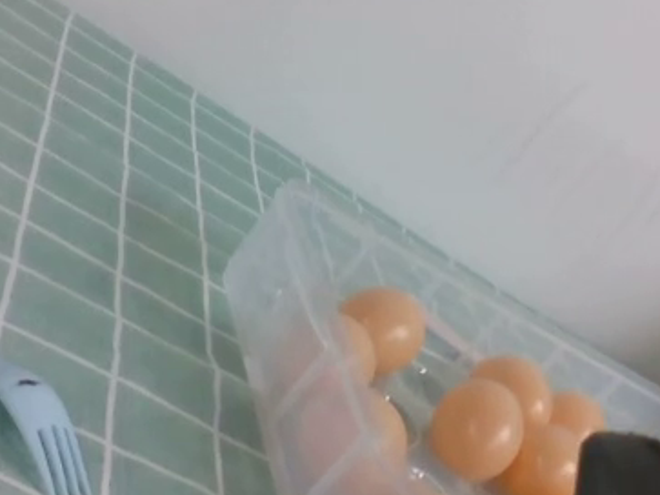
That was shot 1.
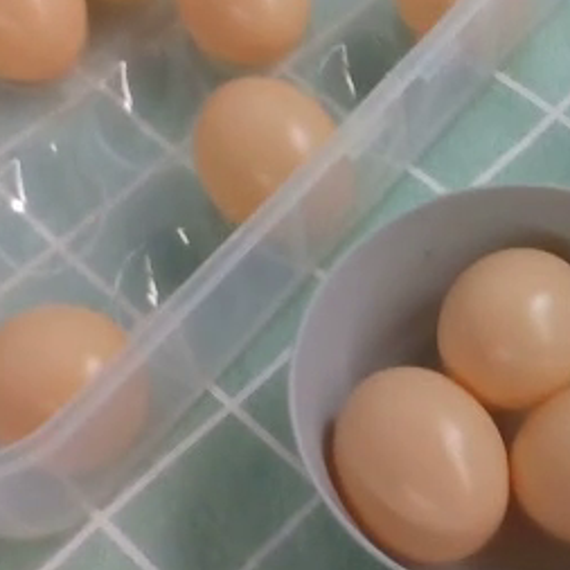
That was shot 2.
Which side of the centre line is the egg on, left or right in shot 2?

right

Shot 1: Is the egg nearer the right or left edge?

right

